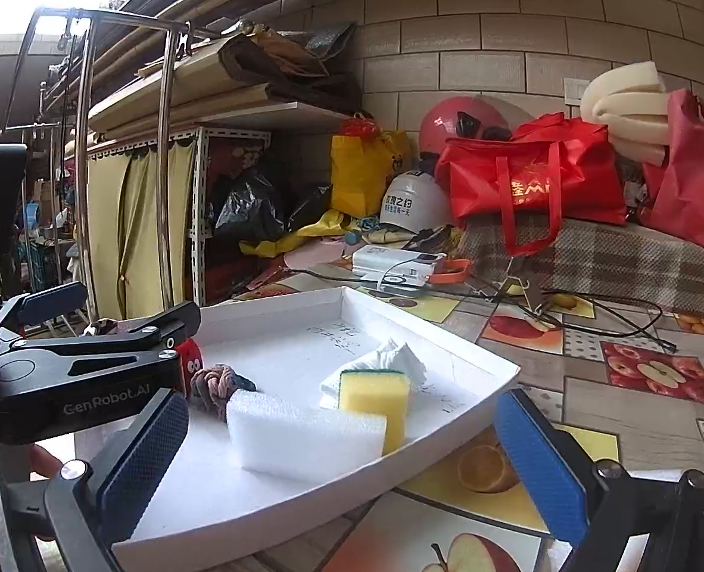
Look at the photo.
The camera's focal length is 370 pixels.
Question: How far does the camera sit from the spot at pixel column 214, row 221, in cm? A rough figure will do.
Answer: 104

